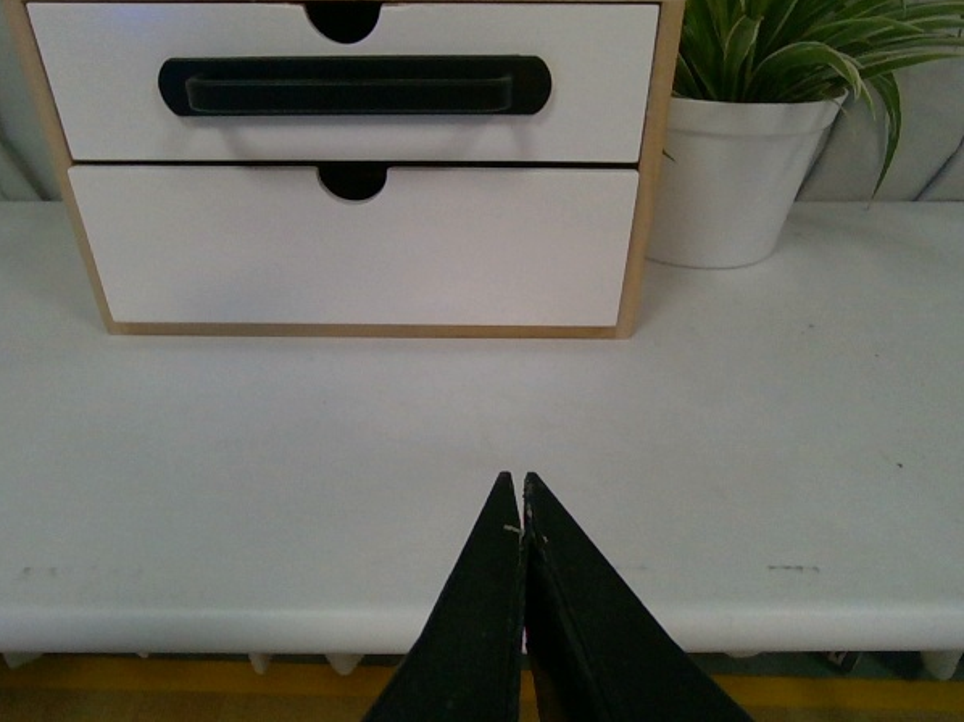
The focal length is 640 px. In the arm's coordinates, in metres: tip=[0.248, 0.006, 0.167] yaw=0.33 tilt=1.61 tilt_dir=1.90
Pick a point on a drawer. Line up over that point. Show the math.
Drawer: at (465, 245)
Spot straight below the gripper: below the image
Offset right in the image ≈ 0.001 m
Offset up in the image ≈ 0.287 m
Image right, in the arm's axes = (cos(yaw), sin(yaw)) = (cos(0.33), sin(0.33)) = (0.946, 0.324)
Image up, in the arm's axes = (-sin(yaw), cos(yaw)) = (-0.324, 0.946)
Move = offset right · image right + offset up · image up = 0.001 · (0.946, 0.324) + 0.287 · (-0.324, 0.946) = (-0.092, 0.272) m
Target = tip + move = (0.248, 0.006) + (-0.092, 0.272) = (0.156, 0.278) m
Length of the move = √((-0.092)² + 0.272²) = 0.287 m
Lined up before the move (within 0.02 m)? 0.287 ≥ 0.02, so no
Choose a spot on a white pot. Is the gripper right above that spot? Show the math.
White pot: at (740, 158)
Spot straight below the gripper: below the image
Offset right in the image ≈ 0.202 m
Offset up in the image ≈ 0.390 m
Image right, in the arm's axes = (cos(yaw), sin(yaw)) = (cos(0.33), sin(0.33)) = (0.946, 0.324)
Image up, in the arm's axes = (-sin(yaw), cos(yaw)) = (-0.324, 0.946)
Move = offset right · image right + offset up · image up = 0.202 · (0.946, 0.324) + 0.390 · (-0.324, 0.946) = (0.065, 0.434) m
Target = tip + move = (0.248, 0.006) + (0.065, 0.434) = (0.313, 0.440) m
Length of the move = √(0.065² + 0.434²) = 0.439 m
Lined up (within 0.02 m)? 0.439 ≥ 0.02, so no
